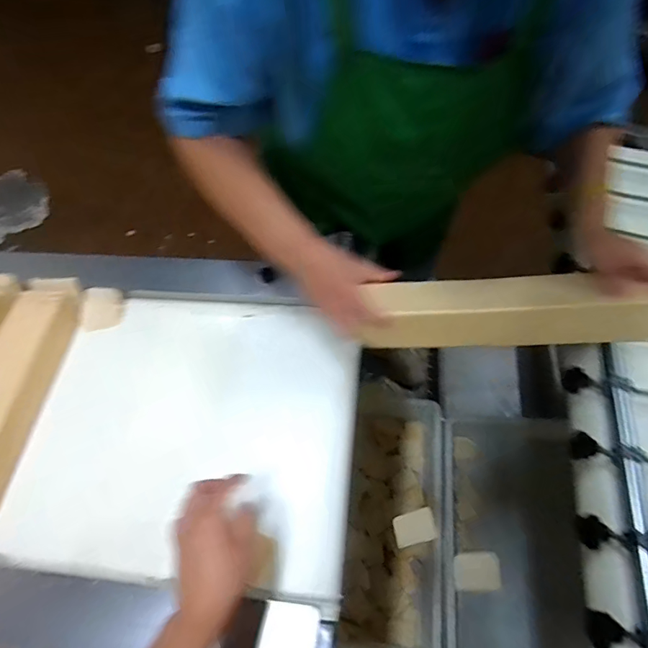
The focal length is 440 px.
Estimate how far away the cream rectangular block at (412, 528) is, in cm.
83.8
